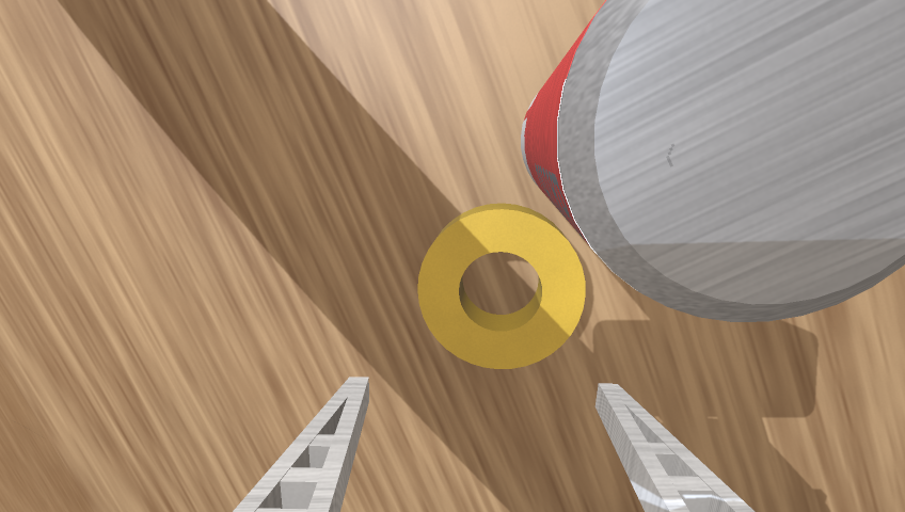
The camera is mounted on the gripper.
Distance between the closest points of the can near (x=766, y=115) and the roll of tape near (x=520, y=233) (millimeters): 8 millimeters
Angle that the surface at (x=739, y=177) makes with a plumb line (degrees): 90 degrees
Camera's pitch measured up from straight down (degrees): 14 degrees
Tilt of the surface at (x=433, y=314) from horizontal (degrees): 0 degrees
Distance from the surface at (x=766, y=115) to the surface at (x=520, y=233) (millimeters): 123 millimeters
